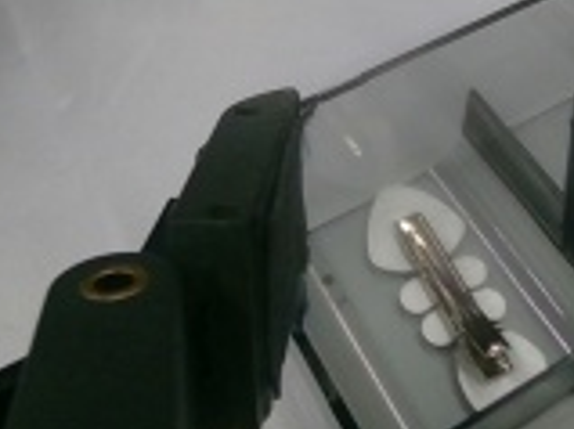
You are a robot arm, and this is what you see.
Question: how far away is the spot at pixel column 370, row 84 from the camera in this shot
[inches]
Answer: 5.9

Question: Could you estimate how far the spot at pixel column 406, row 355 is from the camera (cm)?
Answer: 16.6

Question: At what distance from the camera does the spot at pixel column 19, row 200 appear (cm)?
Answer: 19.9

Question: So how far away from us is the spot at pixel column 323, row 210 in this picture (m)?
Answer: 0.181

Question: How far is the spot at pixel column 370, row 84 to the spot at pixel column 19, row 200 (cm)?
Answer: 9.7

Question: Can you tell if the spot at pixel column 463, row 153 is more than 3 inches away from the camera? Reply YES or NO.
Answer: YES

